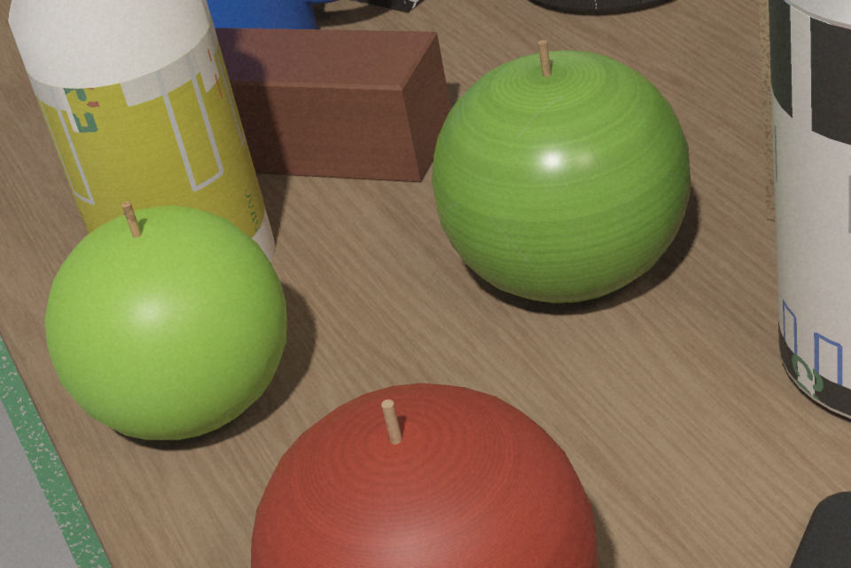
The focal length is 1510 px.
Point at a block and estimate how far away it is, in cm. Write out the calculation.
Position in the image: (338, 100)
Opposite edges: (331, 177), (333, 30)
Apparent size = √((333 − 331)² + (177 − 30)²) = 147 px
Real size ≈ 5.1 cm
Distance from the camera = focal length × real size ÷ apparent size = 1510 × 5.1 ÷ 147 = 52.4 cm
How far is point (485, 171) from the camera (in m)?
0.411
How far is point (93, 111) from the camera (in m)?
0.430
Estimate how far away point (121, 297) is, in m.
0.392
